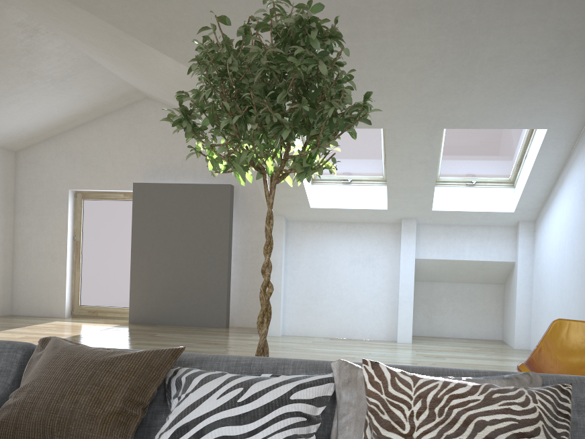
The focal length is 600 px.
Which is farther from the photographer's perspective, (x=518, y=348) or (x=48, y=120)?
(x=48, y=120)

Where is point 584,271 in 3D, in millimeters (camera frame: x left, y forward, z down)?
(-2844, 5665, 505)

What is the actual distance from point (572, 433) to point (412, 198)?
613cm

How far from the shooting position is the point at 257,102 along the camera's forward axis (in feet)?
7.51

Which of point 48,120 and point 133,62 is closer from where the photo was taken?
point 133,62

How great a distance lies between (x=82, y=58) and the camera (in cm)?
831

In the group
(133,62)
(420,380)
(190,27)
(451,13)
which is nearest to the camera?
(420,380)

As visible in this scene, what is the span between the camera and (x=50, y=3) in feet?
18.8

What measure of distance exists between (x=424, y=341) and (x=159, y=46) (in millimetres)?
5197

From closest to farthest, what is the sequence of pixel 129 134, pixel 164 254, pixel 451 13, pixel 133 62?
pixel 451 13, pixel 133 62, pixel 164 254, pixel 129 134

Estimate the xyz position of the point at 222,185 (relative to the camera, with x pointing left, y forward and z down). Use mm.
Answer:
(1084, 9440, -524)

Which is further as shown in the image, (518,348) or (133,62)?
(518,348)

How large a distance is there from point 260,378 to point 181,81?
18.5 ft

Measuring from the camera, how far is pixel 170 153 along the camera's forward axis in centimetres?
998

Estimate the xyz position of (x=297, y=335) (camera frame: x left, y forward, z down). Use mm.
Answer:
(-76, 8486, 1663)

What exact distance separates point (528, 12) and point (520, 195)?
119 inches

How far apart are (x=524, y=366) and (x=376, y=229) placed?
5.15m

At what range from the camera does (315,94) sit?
2.17 m

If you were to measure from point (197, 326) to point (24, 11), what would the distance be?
4.83 meters

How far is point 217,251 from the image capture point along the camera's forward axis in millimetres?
9367

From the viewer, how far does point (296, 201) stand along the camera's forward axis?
318 inches

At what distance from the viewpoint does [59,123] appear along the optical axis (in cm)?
998

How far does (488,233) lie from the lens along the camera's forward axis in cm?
812
